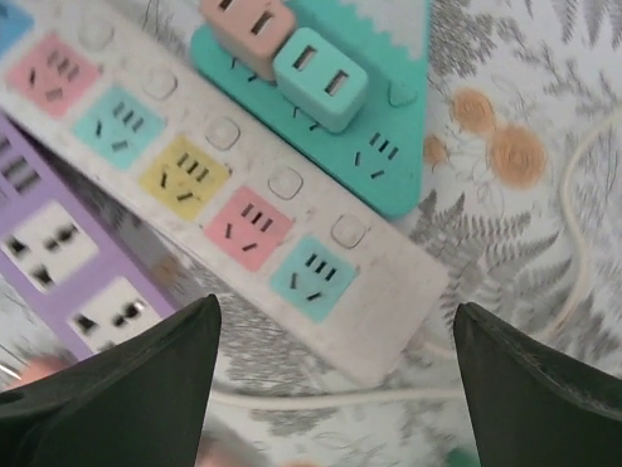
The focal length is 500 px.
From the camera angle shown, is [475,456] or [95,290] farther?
[475,456]

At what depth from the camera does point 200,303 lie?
0.138 meters

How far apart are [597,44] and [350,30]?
0.190m

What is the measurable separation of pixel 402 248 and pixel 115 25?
19.1 cm

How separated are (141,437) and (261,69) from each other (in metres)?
0.190

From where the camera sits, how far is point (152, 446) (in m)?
0.098

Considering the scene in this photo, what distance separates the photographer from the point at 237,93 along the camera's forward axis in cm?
26.8

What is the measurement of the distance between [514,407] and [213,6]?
0.675 ft

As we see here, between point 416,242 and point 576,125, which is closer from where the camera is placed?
point 416,242

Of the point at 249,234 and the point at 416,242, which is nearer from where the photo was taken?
the point at 249,234

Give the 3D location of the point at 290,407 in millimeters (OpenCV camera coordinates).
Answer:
(-11, 96, 270)

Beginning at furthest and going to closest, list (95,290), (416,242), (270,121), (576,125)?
(576,125)
(416,242)
(270,121)
(95,290)

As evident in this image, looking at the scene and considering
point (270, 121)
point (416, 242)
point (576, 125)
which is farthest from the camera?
point (576, 125)

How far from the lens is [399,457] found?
0.276m

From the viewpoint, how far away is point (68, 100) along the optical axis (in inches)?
10.21

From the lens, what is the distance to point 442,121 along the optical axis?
31.1 cm

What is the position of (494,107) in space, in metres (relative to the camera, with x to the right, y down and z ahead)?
(0.119, -0.082, 0.316)

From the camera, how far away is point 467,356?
0.425 ft

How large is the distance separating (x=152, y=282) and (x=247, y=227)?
55 mm

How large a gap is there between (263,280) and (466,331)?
140 mm

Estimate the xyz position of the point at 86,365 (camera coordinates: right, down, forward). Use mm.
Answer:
(-42, 25, 95)

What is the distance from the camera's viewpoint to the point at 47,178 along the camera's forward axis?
0.253 metres

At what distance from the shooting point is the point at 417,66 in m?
0.267
